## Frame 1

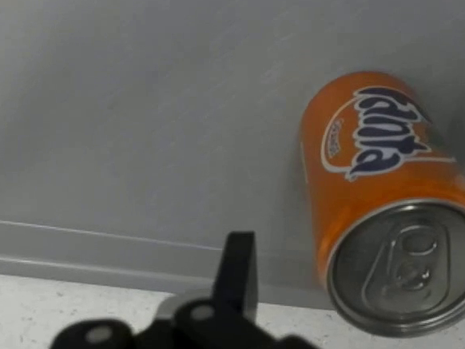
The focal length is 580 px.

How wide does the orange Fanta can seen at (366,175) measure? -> 0.054 meters
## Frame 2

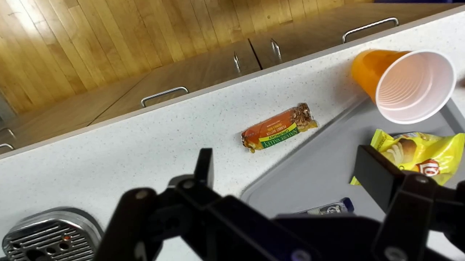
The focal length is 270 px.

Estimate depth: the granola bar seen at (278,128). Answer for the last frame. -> 0.440 meters
